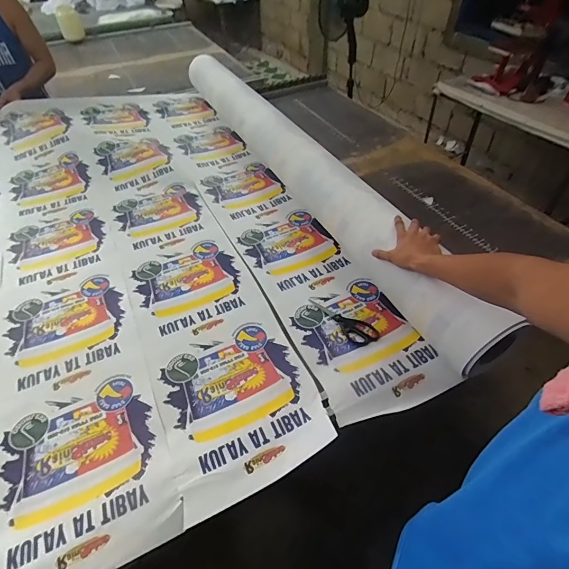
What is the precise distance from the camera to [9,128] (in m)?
1.561

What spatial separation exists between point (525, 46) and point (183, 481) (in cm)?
196.8

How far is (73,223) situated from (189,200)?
38.1 cm

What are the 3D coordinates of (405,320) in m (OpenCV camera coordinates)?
(0.289, 0.085, 0.882)

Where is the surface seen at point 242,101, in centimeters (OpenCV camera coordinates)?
(-16.5, -72.4, 147.0)

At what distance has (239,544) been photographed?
1.218 metres

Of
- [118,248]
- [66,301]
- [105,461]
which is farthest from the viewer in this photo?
[118,248]

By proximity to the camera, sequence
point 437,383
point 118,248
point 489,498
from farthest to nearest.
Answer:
point 118,248
point 437,383
point 489,498

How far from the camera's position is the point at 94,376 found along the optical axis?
2.700 ft

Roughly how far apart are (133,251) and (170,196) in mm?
281

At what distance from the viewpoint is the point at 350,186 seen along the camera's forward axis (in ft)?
3.185

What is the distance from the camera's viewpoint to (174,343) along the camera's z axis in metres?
0.882

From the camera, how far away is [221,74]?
166.7 cm

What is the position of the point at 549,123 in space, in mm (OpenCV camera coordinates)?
(1130, -686, 1580)

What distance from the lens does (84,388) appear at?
31.52 inches

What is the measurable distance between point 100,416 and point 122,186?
910mm

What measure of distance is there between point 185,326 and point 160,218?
1.556 feet

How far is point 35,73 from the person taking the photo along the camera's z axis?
179.9 centimetres

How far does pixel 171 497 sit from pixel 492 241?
102.4 centimetres

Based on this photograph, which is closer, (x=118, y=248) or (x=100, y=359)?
(x=100, y=359)

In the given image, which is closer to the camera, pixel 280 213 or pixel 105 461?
pixel 105 461

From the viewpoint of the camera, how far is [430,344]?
2.637 ft

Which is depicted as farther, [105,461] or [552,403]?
[105,461]
